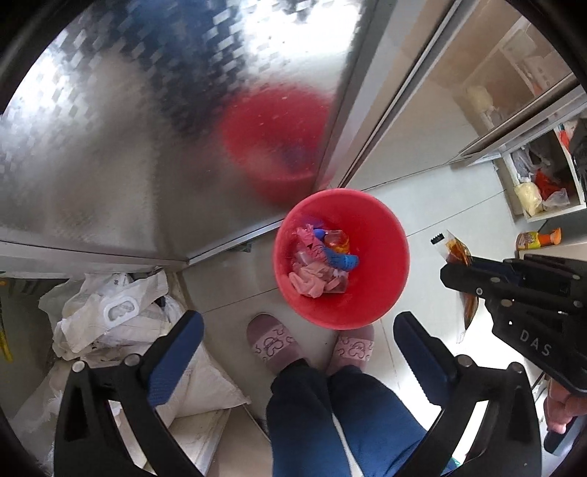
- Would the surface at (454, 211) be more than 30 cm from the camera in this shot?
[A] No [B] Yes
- B
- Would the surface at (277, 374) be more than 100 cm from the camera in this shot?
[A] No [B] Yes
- A
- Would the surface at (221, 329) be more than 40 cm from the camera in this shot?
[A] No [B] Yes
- B
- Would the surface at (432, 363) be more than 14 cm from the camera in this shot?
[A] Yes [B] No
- B
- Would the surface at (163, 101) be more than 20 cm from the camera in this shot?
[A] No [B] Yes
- A
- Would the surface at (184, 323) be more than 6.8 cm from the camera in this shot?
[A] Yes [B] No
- A
